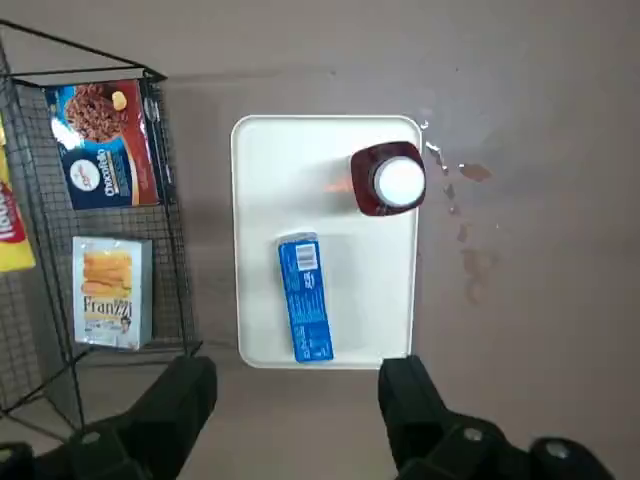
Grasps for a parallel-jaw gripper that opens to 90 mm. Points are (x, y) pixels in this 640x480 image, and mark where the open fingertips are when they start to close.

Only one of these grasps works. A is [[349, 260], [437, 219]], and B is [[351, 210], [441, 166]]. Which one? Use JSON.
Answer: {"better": "B", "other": "misses"}

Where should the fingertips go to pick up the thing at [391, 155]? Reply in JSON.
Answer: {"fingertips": [[387, 216], [400, 139]]}

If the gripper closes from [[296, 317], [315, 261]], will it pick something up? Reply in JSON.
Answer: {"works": false, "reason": "too_narrow"}

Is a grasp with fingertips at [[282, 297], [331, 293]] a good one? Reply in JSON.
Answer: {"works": true}

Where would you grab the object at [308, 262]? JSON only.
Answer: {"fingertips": [[281, 299], [332, 293]]}

